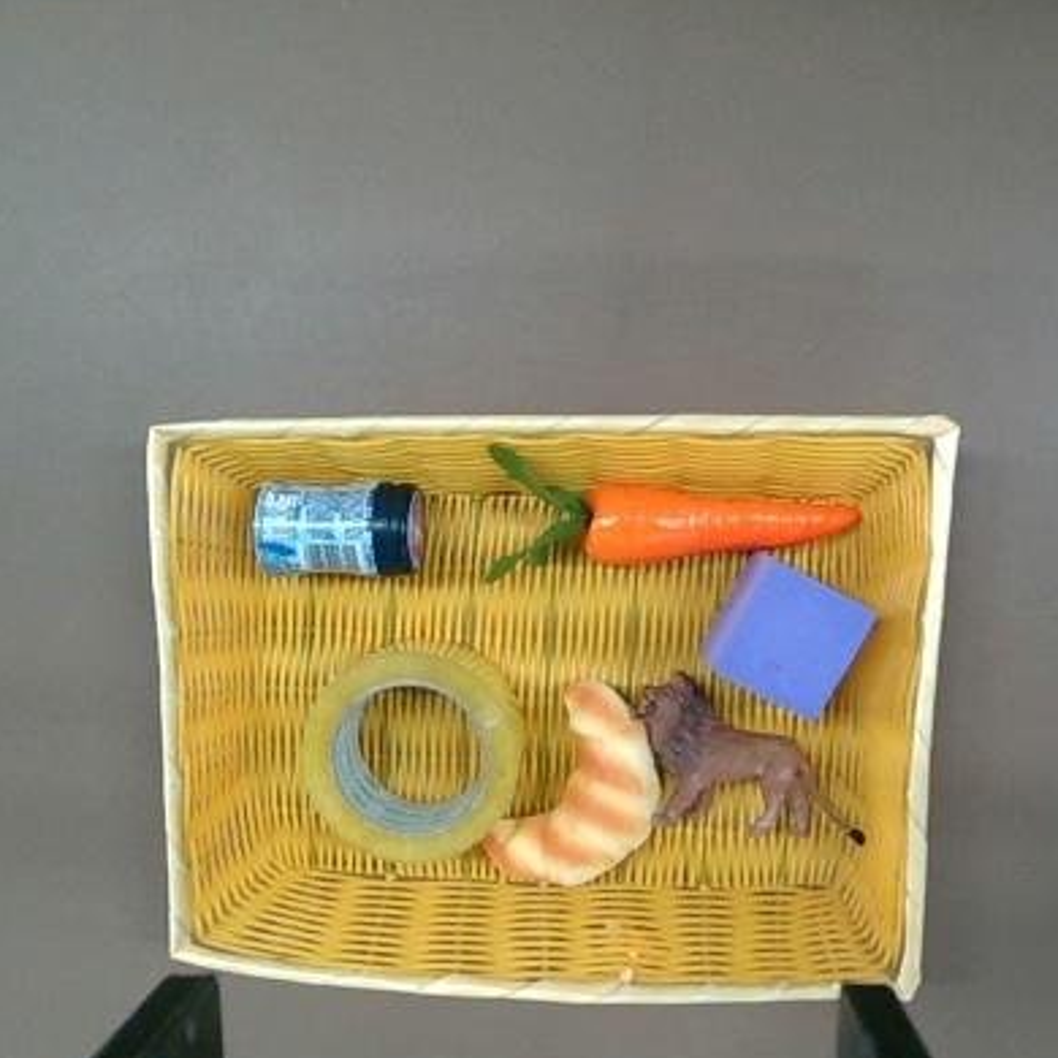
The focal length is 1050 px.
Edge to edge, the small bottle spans 4.2 centimetres.
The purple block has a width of 6.7 centimetres.
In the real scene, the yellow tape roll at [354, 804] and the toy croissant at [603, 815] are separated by 13.0 centimetres, point to point.
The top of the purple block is 6.1 centimetres above the table.
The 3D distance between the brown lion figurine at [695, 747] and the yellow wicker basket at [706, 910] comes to 9.5 centimetres.
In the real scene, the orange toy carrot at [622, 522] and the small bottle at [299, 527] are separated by 16.1 centimetres, point to point.
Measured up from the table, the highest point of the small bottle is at 5.2 centimetres.
